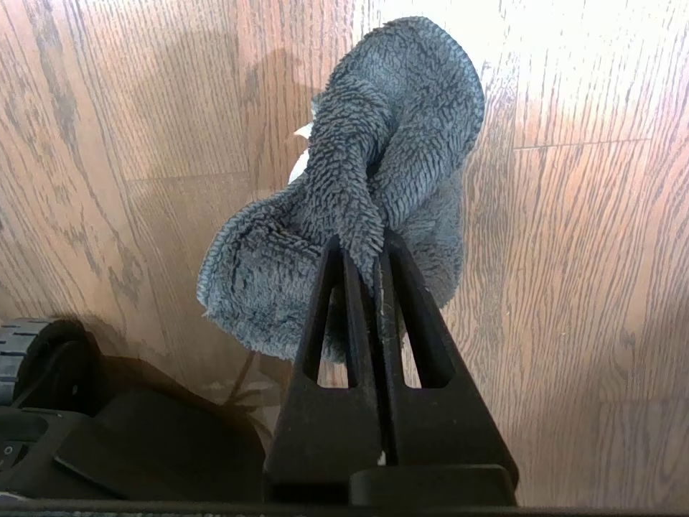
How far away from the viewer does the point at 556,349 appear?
545 millimetres

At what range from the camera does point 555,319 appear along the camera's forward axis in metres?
0.529

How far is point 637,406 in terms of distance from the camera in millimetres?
582

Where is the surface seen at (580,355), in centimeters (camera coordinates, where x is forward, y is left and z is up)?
(54.9, -27.3, -11.2)

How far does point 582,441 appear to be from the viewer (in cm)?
60.3

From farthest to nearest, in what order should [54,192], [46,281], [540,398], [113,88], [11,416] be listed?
[540,398] → [46,281] → [54,192] → [113,88] → [11,416]

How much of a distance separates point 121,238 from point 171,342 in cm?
13.6

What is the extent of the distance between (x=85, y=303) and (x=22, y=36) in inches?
10.85

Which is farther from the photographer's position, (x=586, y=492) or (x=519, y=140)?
(x=586, y=492)

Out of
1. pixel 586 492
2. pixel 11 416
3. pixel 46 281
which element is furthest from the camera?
pixel 586 492

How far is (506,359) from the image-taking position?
1.799 feet

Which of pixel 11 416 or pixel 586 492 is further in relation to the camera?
pixel 586 492

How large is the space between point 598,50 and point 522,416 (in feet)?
1.362

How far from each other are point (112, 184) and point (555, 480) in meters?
0.663

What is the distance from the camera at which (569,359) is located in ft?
1.808

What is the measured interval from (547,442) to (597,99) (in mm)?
419

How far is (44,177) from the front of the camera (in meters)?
0.455

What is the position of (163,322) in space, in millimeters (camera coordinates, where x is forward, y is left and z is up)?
(524, 209, -73)

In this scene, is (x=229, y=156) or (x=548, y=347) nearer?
(x=229, y=156)

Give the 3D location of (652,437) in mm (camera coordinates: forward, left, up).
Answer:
(603, -393, -229)

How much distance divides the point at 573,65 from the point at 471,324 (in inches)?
10.90

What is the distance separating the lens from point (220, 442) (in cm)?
52.7

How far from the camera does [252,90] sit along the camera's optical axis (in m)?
0.424
